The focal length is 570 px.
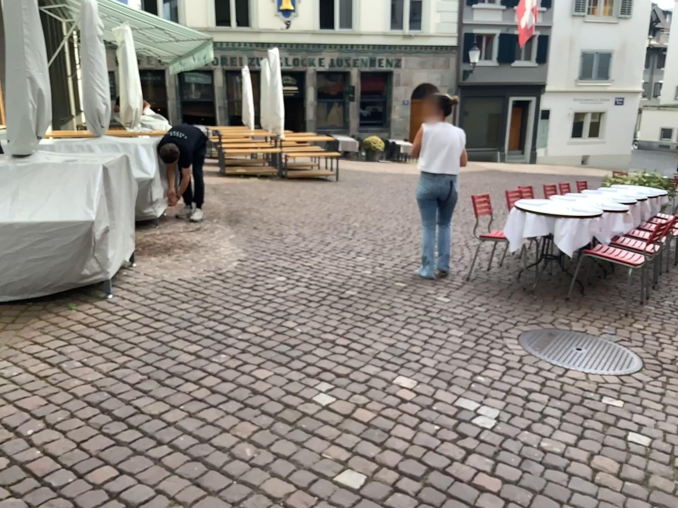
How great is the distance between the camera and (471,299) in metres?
4.53

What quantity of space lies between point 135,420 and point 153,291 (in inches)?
71.3

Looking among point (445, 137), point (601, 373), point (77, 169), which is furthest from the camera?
point (445, 137)

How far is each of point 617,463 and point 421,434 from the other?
0.82 meters

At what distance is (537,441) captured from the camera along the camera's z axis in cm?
252

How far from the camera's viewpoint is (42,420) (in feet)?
7.89

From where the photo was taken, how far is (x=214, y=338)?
11.0 ft

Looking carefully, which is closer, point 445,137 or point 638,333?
point 638,333

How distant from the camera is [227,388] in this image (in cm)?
279

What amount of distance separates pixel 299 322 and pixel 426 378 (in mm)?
1003

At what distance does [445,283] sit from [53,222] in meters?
3.06

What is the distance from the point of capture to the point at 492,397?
2.92 m

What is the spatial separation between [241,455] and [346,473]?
425 millimetres

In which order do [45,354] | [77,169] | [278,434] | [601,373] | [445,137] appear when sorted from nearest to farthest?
[278,434]
[45,354]
[601,373]
[77,169]
[445,137]

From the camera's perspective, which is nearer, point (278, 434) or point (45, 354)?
point (278, 434)

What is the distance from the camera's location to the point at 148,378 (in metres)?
2.83

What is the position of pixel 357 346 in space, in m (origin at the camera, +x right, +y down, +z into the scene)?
(0.14, 0.55, 3.41)

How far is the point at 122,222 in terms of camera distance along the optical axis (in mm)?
4312

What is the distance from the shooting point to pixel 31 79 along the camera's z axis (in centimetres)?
385

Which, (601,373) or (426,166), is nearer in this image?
(601,373)

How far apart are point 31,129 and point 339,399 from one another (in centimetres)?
288

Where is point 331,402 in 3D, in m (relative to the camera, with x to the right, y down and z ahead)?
(-0.01, 0.71, 2.73)

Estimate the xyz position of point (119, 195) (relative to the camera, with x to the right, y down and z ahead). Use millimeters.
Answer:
(-1595, -436, 4246)
